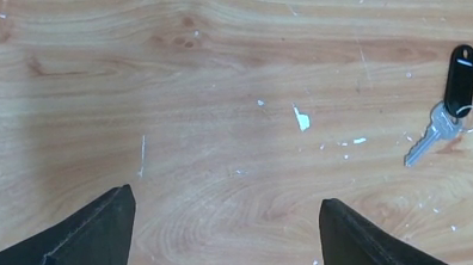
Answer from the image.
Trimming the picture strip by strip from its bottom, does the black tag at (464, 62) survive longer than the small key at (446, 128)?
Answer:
Yes
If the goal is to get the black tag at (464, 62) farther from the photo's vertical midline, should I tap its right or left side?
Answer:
Left
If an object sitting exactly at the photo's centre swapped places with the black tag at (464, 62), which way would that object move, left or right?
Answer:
Right
